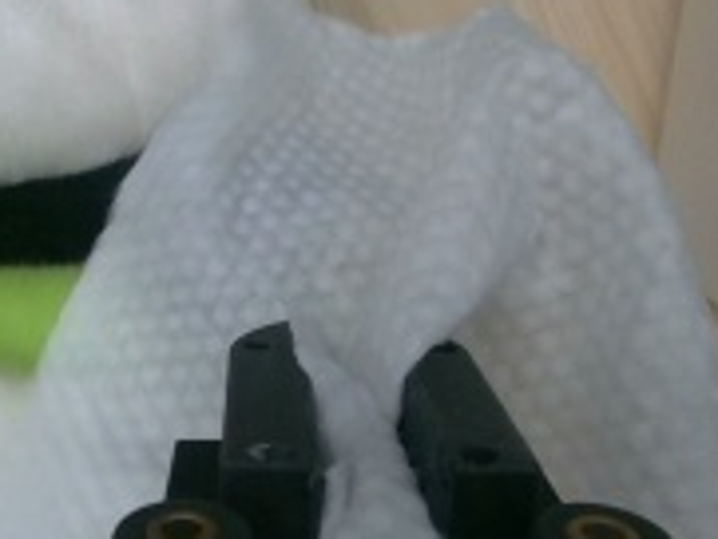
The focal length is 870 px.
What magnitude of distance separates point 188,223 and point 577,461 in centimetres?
6.3

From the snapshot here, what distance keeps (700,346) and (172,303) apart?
0.070 meters

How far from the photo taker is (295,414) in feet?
0.275

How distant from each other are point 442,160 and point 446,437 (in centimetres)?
5.6

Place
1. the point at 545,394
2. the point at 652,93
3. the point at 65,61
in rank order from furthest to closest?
the point at 652,93
the point at 65,61
the point at 545,394

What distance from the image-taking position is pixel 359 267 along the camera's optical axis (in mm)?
120

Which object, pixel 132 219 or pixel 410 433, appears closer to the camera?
pixel 410 433

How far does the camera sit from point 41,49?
150mm

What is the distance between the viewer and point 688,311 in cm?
12.0

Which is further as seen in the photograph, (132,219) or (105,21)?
(105,21)

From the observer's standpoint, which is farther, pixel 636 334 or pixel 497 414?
pixel 636 334

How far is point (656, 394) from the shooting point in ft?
0.370

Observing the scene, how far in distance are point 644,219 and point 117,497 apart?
0.269 feet

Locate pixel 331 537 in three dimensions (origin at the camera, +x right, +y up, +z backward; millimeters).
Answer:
(-3, -24, -77)

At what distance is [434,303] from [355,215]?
0.022 m

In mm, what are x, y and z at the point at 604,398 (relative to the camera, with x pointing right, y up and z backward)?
(31, -17, -115)

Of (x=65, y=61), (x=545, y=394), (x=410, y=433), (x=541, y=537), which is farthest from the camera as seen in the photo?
(x=65, y=61)

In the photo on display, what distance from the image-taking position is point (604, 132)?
5.25 inches

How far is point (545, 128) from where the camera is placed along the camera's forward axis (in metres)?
0.133

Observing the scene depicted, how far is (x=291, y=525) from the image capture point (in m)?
0.075

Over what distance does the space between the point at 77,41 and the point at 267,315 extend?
70 millimetres

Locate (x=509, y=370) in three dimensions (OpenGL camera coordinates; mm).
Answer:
(20, -14, -120)

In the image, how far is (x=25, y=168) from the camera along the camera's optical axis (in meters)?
0.154
